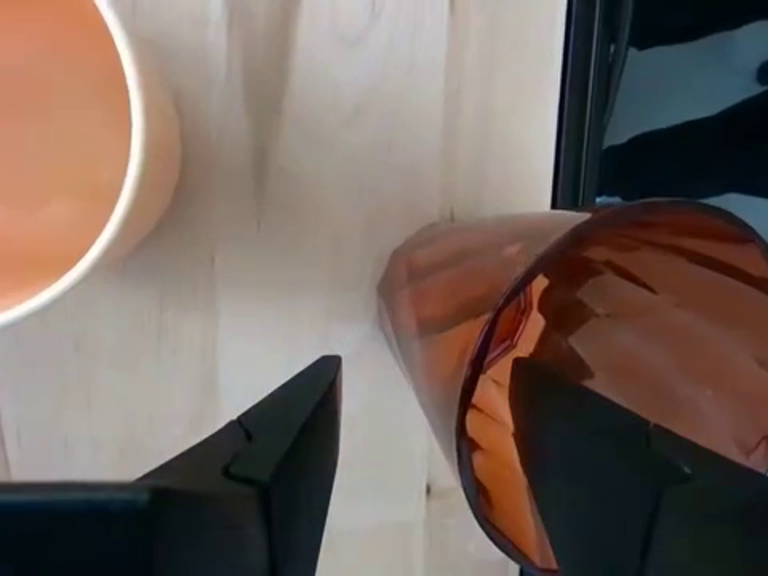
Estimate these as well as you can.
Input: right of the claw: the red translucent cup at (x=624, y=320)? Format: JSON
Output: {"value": true}
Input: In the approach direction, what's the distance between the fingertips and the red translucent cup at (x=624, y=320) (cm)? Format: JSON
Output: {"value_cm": 4.9}
